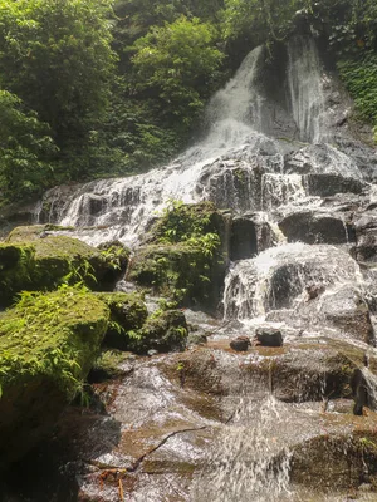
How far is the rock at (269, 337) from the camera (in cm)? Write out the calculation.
Opposite edges: (254, 337), (283, 337)
Actual span: about 34.8 cm
Apparent span = 283 - 254 = 29 px
Focal length: about 410 px
Distance = focal length * actual span / apparent span = 410 * 34.8 / 29 = 492.0 cm
